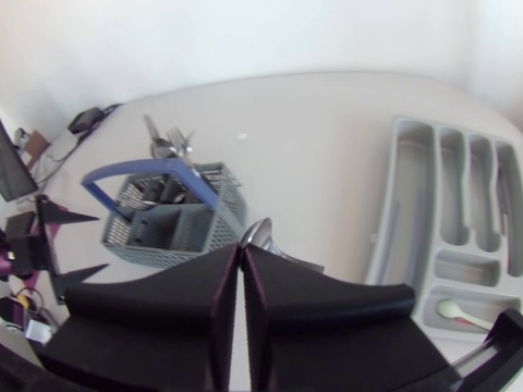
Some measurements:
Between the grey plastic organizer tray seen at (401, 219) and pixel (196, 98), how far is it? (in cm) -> 70.0cm.
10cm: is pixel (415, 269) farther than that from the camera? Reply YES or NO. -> YES.
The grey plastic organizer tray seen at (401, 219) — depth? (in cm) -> 35.7cm.
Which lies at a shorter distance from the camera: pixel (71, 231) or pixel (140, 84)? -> Pixel (71, 231).
